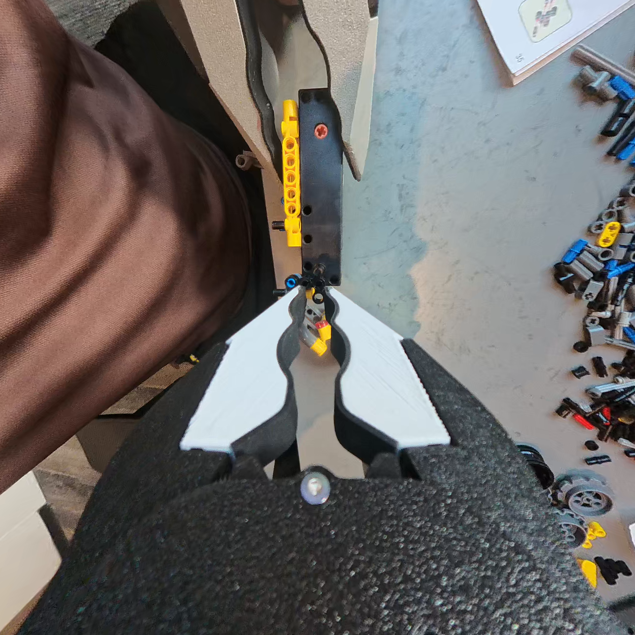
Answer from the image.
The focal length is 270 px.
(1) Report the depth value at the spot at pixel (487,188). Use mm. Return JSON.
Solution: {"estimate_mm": 184}
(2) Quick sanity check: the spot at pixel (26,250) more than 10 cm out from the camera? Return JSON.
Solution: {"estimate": true}
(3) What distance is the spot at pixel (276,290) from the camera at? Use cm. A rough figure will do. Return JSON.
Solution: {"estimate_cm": 16}
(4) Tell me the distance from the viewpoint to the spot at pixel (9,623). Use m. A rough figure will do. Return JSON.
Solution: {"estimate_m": 1.78}
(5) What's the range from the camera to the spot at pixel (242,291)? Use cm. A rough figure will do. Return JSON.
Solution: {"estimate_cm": 35}
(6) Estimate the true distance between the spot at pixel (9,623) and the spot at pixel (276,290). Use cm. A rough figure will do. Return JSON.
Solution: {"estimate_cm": 332}
